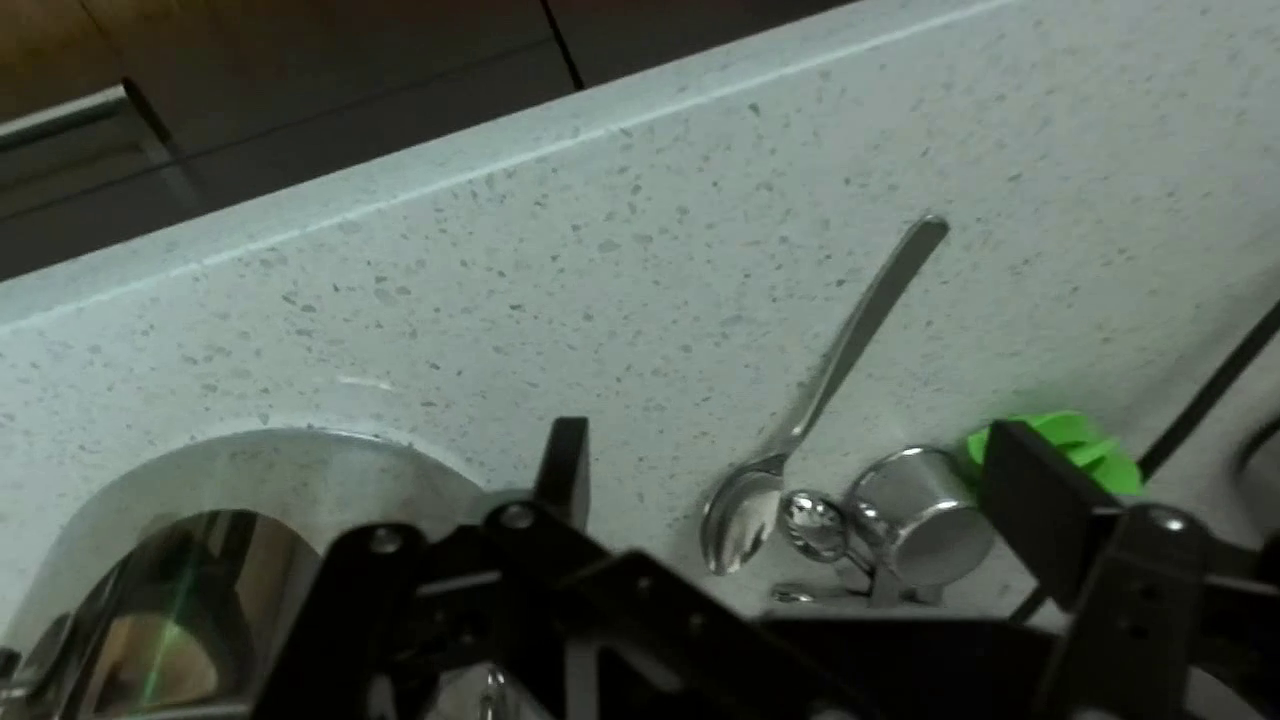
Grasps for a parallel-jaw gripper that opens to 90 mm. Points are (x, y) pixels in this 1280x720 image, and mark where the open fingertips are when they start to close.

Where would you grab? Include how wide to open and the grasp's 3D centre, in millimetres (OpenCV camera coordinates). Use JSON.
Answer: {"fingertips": [[867, 442], [875, 569]], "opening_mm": 87, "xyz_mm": [98, 64, 316]}

